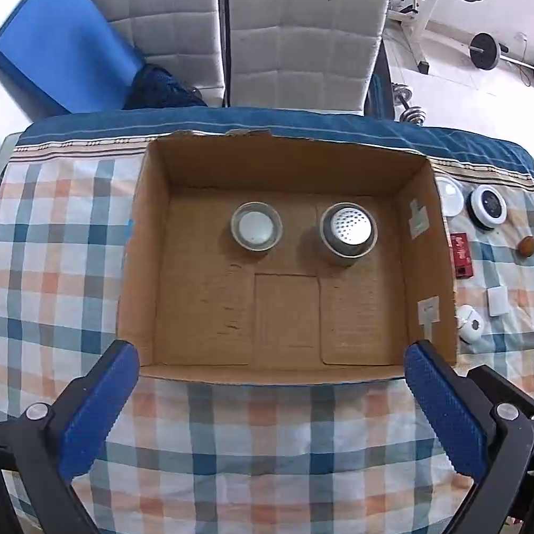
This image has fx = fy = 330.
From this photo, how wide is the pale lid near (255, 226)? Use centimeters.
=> 6.1 cm
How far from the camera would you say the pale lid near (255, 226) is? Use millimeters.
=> 386 mm
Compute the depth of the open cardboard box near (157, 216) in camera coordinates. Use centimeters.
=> 36.8 cm
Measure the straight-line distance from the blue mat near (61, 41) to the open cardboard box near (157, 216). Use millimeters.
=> 536 mm
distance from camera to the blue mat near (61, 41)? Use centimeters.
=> 49.5 cm
